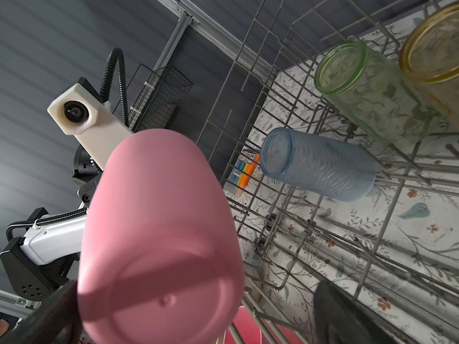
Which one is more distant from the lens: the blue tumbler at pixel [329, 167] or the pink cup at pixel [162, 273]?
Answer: blue tumbler
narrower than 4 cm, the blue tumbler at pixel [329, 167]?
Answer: No
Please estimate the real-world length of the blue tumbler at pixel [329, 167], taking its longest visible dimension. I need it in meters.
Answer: 0.160
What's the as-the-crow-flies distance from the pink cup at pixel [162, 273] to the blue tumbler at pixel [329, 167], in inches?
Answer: 11.9
